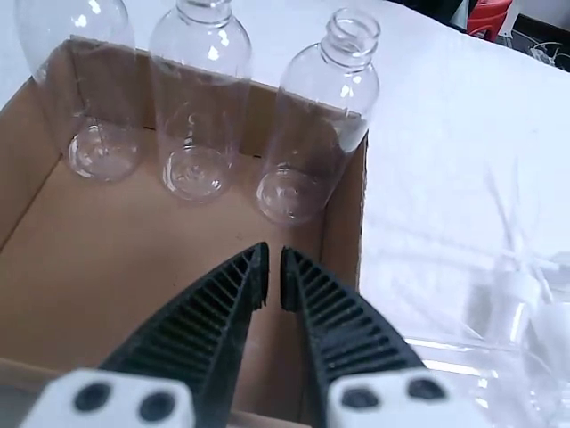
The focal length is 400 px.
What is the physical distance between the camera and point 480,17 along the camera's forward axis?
1.162m

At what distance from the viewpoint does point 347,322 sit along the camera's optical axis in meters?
0.097

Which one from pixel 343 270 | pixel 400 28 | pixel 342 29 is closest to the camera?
pixel 342 29

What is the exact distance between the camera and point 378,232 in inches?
10.04

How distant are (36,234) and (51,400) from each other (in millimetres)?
156

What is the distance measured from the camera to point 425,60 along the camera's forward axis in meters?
0.388

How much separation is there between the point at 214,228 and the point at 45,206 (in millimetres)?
86

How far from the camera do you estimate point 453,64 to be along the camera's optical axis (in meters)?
0.395

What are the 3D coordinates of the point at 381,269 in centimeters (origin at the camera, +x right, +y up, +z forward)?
(5.3, -3.3, 24.0)

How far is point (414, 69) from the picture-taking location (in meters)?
0.375

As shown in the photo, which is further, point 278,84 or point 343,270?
point 278,84

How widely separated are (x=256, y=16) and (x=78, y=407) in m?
0.361

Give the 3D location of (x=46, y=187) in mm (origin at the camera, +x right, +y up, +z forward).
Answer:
(-131, 14, 216)

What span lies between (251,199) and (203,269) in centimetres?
5.5

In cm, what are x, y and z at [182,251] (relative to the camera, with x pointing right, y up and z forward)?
(-5.9, -2.0, 21.5)

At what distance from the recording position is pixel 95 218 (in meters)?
0.212

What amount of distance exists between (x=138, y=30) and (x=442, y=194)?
26.3cm

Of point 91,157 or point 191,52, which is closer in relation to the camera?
point 191,52

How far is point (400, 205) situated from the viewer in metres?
0.273

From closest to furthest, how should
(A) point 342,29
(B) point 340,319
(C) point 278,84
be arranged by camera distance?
(B) point 340,319
(A) point 342,29
(C) point 278,84

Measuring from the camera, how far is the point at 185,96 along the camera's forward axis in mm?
174

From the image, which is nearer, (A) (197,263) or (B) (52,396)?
(B) (52,396)

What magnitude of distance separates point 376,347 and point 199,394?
3.9cm
